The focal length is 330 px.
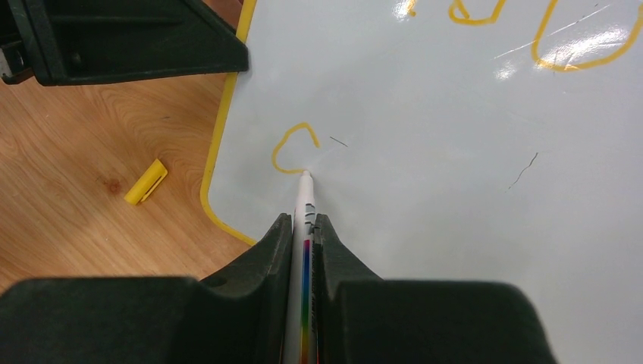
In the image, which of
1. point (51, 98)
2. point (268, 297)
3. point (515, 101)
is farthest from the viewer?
point (51, 98)

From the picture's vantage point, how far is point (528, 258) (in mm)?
177

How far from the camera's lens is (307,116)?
0.584 feet

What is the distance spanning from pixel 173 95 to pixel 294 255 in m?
0.247

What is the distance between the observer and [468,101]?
150mm

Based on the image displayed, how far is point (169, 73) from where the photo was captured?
5.93 inches

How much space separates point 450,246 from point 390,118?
83mm

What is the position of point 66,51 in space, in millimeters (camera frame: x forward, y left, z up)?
(124, 97, 49)

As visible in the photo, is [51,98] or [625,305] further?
[51,98]

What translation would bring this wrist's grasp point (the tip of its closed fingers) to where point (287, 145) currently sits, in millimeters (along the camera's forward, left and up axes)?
(42, 12, 40)

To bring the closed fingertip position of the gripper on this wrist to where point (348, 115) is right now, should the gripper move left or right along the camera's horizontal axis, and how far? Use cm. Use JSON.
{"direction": "right", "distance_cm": 2.2}

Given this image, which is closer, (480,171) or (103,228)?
(480,171)

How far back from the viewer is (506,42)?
13.4 centimetres

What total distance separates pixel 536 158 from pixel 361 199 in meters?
0.090

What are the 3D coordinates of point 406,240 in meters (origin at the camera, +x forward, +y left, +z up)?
(0.196, -0.053, -0.036)

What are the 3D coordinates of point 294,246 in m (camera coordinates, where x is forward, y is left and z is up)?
(0.128, 0.009, -0.026)

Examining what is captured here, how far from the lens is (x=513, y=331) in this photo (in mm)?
31

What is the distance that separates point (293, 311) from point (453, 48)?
0.411 ft

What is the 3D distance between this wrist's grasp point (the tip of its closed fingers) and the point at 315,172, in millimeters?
51

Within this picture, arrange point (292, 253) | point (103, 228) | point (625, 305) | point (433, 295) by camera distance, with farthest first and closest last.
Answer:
point (103, 228) > point (625, 305) > point (292, 253) > point (433, 295)

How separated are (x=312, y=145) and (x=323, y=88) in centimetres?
3.4

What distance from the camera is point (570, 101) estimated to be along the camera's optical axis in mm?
137

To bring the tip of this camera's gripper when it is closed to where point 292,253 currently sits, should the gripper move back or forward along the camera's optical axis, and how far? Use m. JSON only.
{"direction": "back", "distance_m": 0.026}

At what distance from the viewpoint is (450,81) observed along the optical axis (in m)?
0.148

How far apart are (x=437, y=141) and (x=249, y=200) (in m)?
0.125

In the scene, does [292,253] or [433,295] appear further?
[292,253]

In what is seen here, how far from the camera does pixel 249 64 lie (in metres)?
0.173
